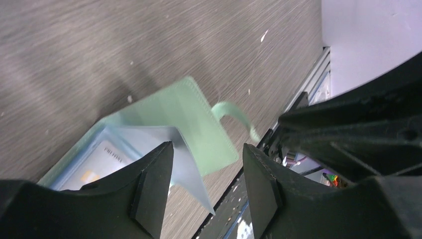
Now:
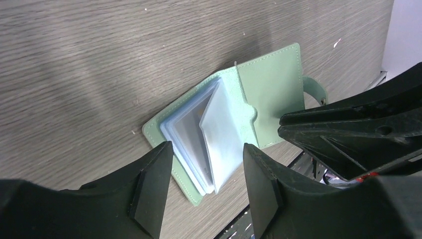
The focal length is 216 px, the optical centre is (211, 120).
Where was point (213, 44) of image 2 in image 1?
[88, 87]
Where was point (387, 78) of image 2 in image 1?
[332, 53]
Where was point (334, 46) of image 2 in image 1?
[261, 39]
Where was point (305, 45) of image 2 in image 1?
[224, 49]
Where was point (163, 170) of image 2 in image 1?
on the gripper
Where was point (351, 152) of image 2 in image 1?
moved
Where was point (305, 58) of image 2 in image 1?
[228, 63]
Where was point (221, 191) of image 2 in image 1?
hidden
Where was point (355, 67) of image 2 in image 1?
[292, 53]
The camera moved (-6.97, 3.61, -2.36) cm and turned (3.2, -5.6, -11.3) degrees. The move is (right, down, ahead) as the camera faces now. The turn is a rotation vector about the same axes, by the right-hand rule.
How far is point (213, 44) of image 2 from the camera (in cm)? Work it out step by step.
Match in image 1: (88, 87)
Lens distortion: small
Corrected for the turn = (88, 87) rotated by (-3.2, 5.6, 11.3) degrees = (122, 80)
Parallax in x = 122 - 213 = -91 px
Pixels from centre = 122 - 211 = -89 px
Depth = (focal length * move right - pixels from centre * move ahead) / parallax = (216 * (-6.97) - (-89) * (-2.36)) / (-91) = (-1505.52 - 210.04) / (-91) = -1715.56 / (-91) = 18.9 cm
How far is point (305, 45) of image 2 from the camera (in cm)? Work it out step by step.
Match in image 1: (224, 49)
Lens distortion: small
Corrected for the turn = (224, 49) rotated by (-3.2, 5.6, 11.3) degrees = (257, 67)
Parallax in x = 257 - 305 = -48 px
Pixels from centre = 257 - 211 = 46 px
Depth = (focal length * move right - pixels from centre * move ahead) / parallax = (216 * (-6.97) - 46 * (-2.36)) / (-48) = (-1505.52 - (-108.56)) / (-48) = -1396.96 / (-48) = 29.1 cm
